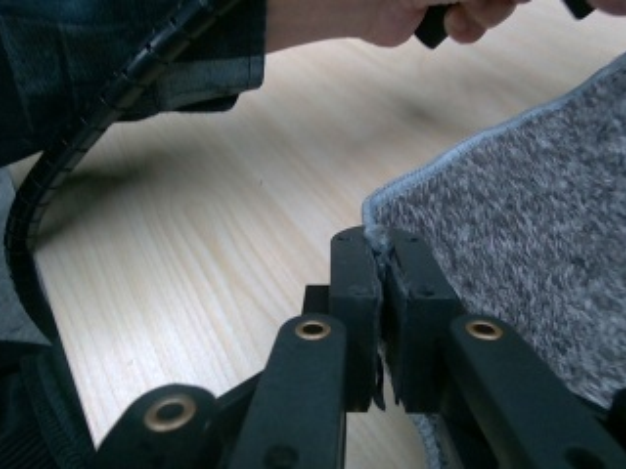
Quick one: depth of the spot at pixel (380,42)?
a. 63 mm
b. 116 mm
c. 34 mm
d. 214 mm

d

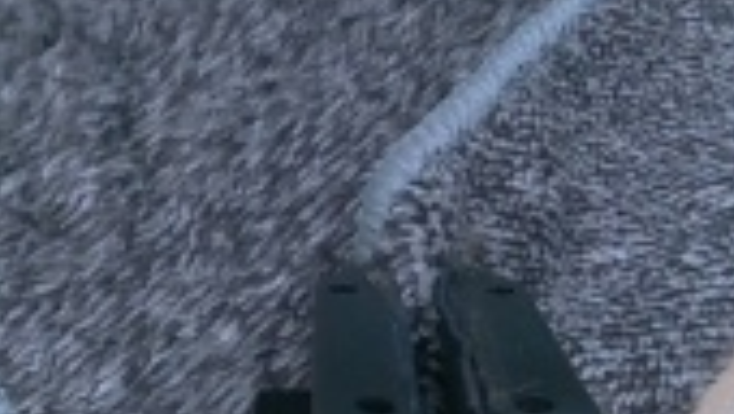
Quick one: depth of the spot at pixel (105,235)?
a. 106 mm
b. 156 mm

b

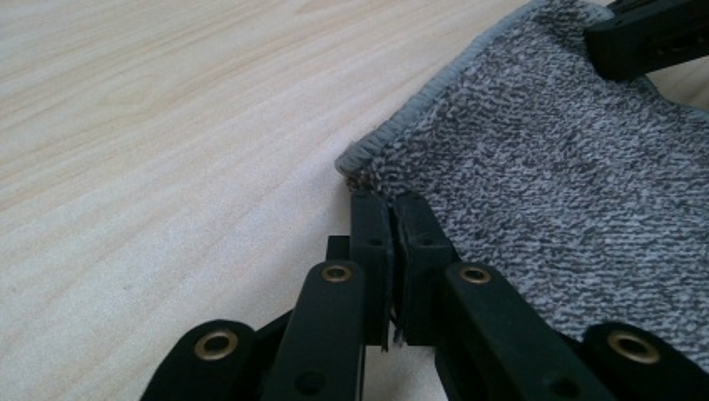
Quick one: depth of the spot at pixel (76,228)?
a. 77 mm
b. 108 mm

b

